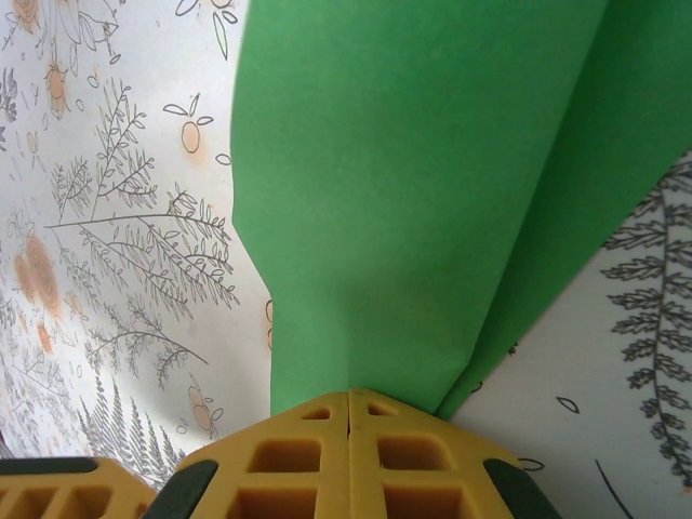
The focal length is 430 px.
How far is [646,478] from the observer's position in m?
0.060

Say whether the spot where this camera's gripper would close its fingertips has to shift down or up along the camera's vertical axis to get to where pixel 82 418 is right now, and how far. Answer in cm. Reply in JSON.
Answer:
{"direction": "down", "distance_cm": 6.2}

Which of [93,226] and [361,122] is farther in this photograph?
[93,226]

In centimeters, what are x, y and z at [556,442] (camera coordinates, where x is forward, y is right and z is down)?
(6.8, 3.4, 3.0)

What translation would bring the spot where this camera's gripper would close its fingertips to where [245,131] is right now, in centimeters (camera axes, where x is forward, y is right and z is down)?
(0.3, -2.4, -6.3)

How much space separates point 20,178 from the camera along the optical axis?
21.8 cm

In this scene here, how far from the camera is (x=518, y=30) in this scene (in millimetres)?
57

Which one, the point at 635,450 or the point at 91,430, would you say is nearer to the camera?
the point at 635,450

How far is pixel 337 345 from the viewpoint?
0.093 m

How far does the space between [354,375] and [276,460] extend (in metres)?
0.025

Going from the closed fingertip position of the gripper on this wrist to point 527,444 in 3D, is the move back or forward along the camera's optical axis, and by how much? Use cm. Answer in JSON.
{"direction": "back", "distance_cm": 2.3}

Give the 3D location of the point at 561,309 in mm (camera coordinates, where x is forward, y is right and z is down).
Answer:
(62, 32, 8)

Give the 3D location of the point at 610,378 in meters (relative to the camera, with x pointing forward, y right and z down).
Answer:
(0.060, 0.038, 0.017)

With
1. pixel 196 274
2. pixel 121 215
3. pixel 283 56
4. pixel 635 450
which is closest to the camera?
pixel 635 450

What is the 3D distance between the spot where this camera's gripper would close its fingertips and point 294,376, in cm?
1.9

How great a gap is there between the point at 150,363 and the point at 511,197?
15.2cm

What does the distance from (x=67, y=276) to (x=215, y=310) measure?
0.128 m

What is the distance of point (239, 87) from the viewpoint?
9.4 centimetres

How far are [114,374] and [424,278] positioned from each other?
17.9cm

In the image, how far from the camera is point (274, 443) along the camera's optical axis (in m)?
0.072

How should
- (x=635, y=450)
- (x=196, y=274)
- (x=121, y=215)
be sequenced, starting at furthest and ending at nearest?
(x=121, y=215), (x=196, y=274), (x=635, y=450)

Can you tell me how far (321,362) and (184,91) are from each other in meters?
0.077

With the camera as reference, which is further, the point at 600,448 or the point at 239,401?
the point at 239,401

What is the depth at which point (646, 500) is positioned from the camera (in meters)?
0.061

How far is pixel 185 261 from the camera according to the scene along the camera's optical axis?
129mm

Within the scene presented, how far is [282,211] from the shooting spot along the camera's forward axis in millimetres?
95
